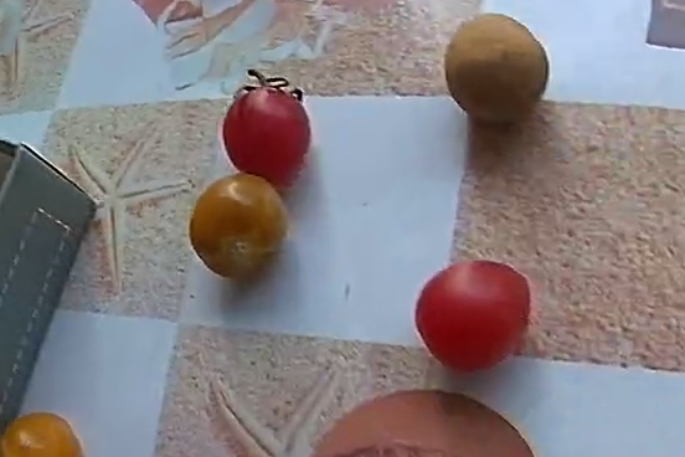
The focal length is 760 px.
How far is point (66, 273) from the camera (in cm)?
19.6
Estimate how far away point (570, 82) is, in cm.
17.6
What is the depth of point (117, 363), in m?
0.19
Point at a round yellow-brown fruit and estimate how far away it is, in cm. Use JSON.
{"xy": [493, 65], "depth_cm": 15.9}
